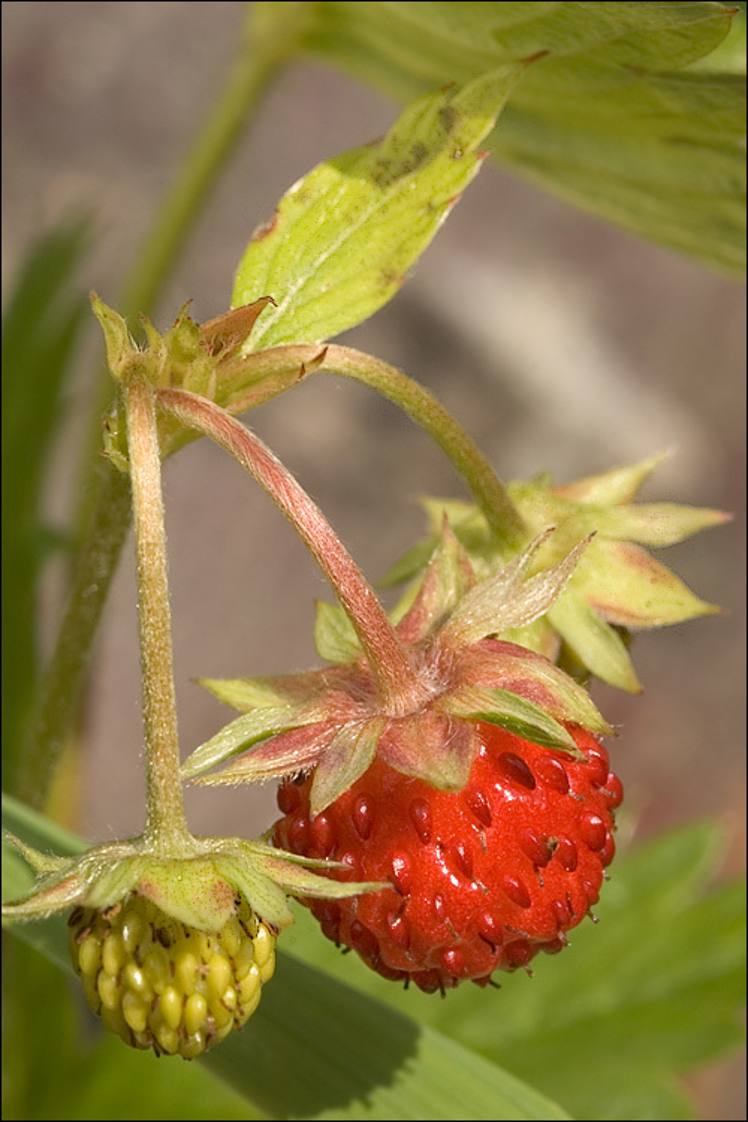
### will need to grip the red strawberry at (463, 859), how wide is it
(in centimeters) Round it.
1 centimeter

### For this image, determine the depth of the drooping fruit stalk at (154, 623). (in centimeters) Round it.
7 centimeters

